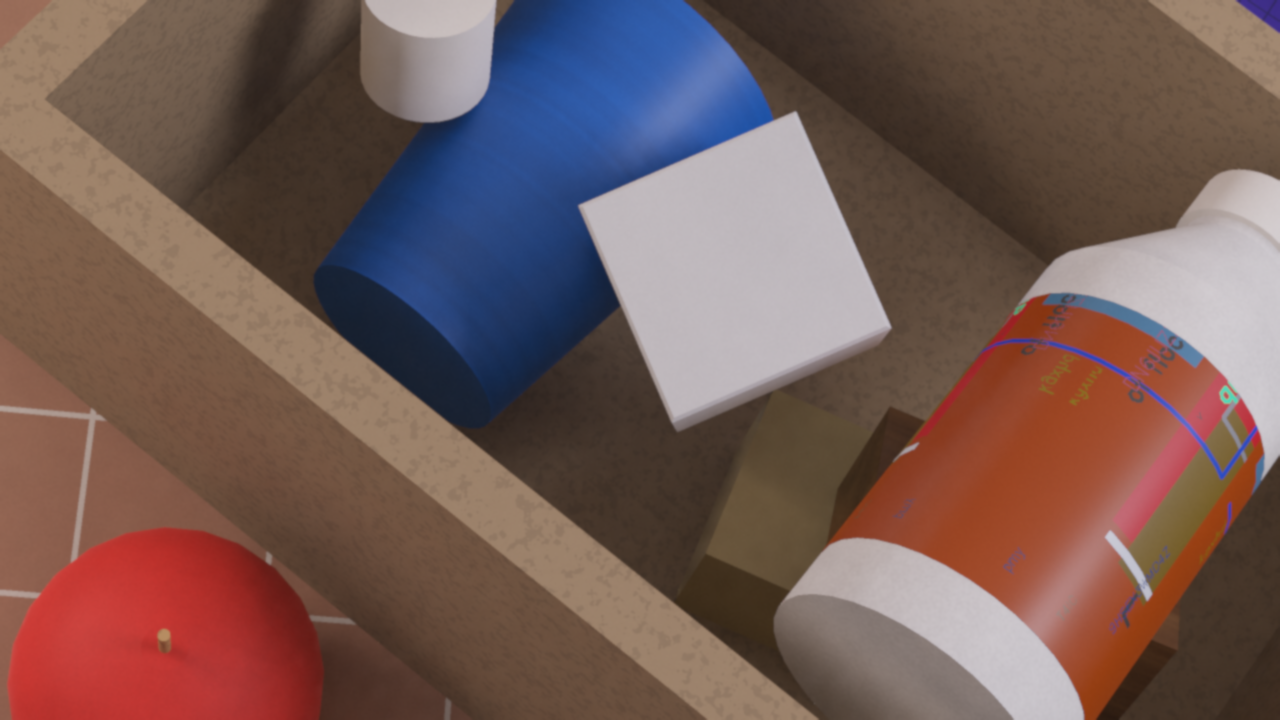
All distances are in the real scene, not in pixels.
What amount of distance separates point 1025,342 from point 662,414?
130mm

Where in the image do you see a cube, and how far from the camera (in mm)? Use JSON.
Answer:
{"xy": [736, 271], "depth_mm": 500}

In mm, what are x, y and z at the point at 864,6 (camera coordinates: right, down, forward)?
(55, -86, 600)

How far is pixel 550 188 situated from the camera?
1.788ft

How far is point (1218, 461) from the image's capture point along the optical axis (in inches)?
19.16

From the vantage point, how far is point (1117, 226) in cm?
60.0

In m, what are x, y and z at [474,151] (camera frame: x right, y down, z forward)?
(-0.037, -0.046, 0.548)

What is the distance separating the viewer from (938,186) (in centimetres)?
63.7

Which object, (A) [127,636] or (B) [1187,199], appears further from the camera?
(B) [1187,199]

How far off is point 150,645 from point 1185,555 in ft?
0.688

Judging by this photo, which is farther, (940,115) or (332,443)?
(940,115)

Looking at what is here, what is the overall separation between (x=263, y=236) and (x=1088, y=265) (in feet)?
0.684

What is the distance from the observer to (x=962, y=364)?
0.620 metres

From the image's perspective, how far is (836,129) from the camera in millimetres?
639

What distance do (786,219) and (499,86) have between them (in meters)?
0.090

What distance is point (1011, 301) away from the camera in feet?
2.063

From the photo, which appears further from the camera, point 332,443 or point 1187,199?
point 1187,199

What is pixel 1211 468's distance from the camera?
48.5cm

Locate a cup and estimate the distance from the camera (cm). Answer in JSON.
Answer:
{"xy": [507, 191], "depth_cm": 54.3}
